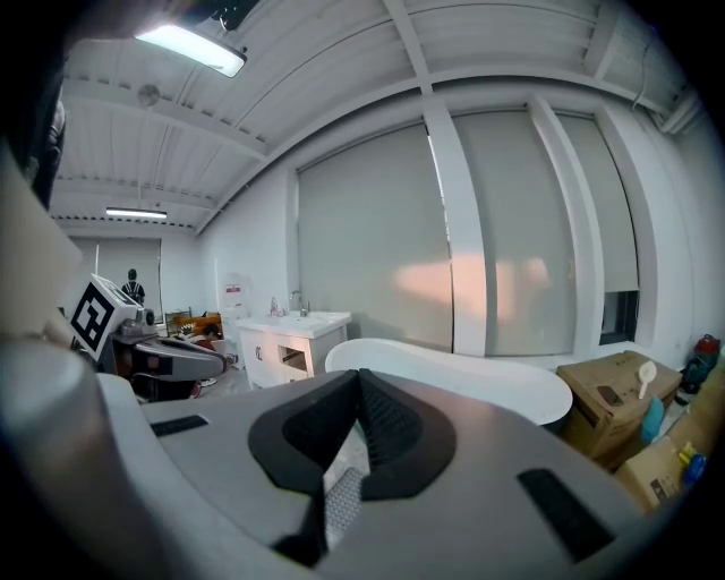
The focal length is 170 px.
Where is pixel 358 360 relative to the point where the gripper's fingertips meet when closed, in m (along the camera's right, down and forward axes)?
(-0.020, 0.423, 0.936)

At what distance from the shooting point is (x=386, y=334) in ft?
4.664

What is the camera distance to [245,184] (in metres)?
2.058

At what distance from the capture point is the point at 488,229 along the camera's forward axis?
1.052 meters

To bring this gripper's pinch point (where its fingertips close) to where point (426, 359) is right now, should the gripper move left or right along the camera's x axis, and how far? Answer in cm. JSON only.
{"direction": "right", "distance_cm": 43.0}

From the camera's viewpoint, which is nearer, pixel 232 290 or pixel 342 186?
pixel 342 186

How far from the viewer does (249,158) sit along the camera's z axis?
174.4 cm

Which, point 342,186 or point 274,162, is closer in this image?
point 342,186

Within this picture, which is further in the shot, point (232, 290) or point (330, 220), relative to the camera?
point (232, 290)

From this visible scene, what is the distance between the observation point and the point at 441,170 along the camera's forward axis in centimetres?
104.5

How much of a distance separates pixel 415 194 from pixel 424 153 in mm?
405

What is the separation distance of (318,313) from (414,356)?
36.14 inches

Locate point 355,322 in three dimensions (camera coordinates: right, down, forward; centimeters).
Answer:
(-7.1, 33.1, 155.5)

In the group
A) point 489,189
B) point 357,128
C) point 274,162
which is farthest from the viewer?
point 274,162

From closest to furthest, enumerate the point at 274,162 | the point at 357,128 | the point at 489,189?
1. the point at 489,189
2. the point at 357,128
3. the point at 274,162

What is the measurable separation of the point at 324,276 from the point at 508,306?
1.612 m

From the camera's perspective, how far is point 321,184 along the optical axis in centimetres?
169.5

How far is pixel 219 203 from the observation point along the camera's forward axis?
2.430 m

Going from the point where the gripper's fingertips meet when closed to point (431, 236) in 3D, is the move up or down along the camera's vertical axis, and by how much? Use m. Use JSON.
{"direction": "up", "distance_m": 0.441}

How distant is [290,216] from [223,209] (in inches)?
86.25

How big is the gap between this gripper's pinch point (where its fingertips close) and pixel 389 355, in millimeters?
1140

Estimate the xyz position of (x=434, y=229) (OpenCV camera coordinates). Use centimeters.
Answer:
(55.1, -44.0, 122.1)

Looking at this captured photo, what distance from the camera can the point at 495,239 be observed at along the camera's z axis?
40.81 inches

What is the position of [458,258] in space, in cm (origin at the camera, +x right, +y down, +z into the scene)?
(63.5, -18.4, 104.3)

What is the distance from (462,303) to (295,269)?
164.6 cm

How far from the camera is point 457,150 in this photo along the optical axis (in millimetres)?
964

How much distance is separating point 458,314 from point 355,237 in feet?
3.503
